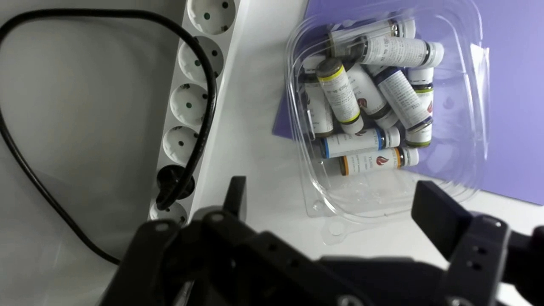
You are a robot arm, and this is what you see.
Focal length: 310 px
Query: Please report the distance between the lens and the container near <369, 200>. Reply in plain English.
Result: It's about 0.365m away.
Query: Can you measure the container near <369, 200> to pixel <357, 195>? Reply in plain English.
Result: I'd say 0.016m.
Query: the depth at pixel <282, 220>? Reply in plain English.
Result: Looks like 0.382m.
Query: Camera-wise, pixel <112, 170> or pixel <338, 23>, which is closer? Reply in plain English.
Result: Pixel <338, 23>, I think.
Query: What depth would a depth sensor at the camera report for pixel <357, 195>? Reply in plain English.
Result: That's 0.363m.
